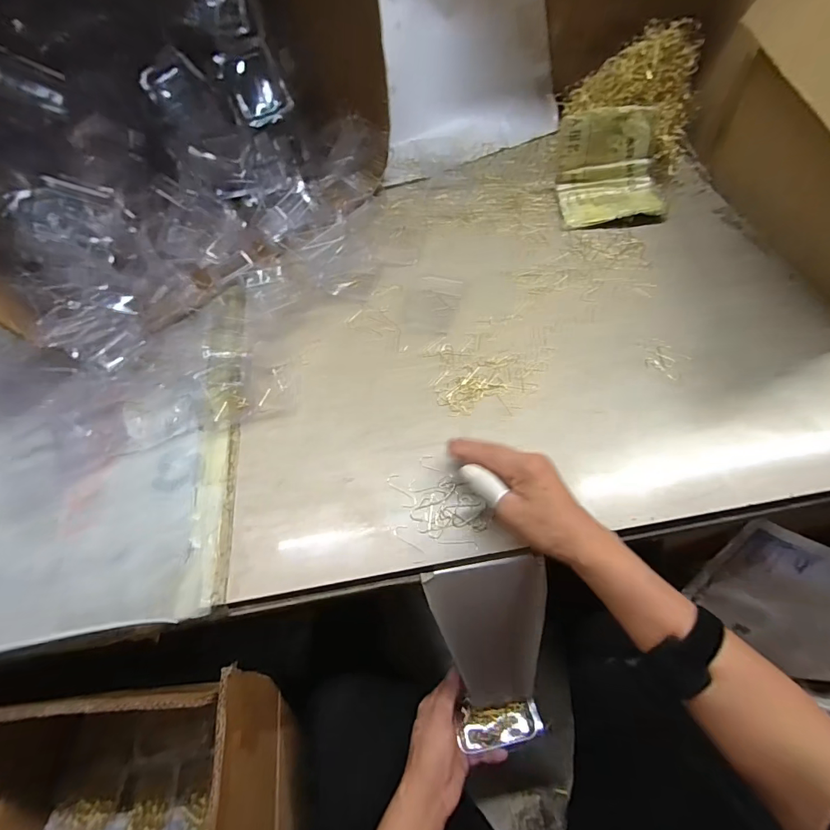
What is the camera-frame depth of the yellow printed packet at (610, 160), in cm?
63.8
